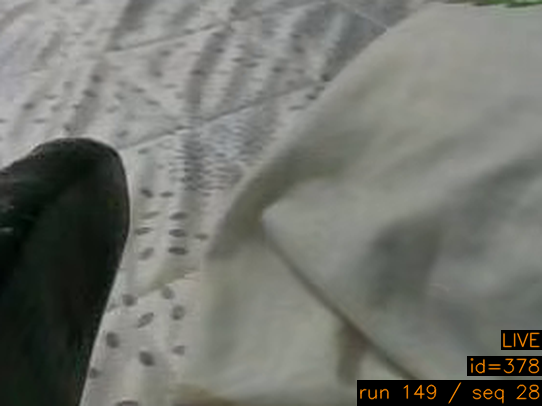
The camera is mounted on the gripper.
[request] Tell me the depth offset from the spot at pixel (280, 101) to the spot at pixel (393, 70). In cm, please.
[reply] -16.9cm
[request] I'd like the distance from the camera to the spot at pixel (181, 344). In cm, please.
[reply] 32.7cm
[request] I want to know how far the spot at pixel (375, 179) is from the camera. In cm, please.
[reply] 30.0cm
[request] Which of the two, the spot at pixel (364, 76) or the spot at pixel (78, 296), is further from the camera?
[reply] the spot at pixel (364, 76)
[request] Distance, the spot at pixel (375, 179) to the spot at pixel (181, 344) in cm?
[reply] 10.3cm
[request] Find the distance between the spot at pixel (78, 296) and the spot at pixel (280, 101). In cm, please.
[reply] 39.2cm
